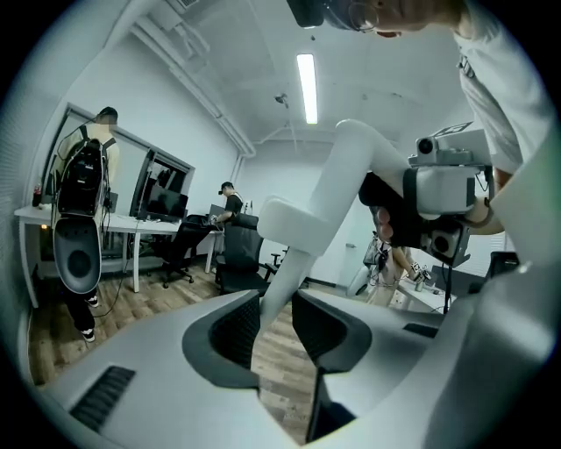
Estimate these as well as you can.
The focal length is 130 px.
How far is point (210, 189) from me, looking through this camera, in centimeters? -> About 261.6 centimeters.
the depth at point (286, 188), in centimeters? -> The depth is 316.6 centimeters.
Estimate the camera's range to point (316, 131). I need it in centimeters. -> 283.0 centimeters or so.
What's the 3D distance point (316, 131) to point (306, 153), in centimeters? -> roughly 61.5 centimeters
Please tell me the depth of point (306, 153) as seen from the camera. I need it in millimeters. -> Looks like 3124 millimeters.
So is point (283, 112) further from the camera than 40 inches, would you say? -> yes
